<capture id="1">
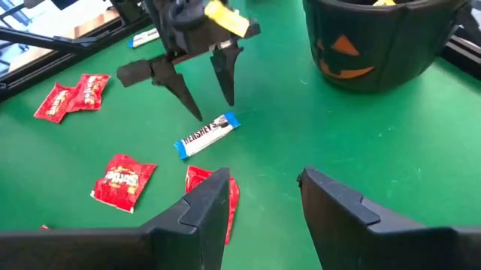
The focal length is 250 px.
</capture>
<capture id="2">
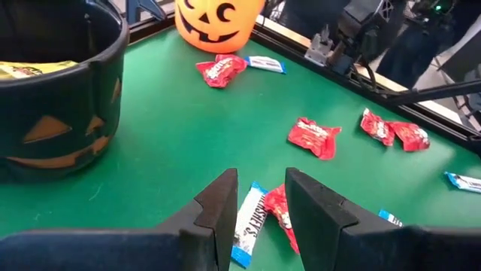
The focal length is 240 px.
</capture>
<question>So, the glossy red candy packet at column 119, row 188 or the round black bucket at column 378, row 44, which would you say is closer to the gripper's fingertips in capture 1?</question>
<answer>The round black bucket.</answer>
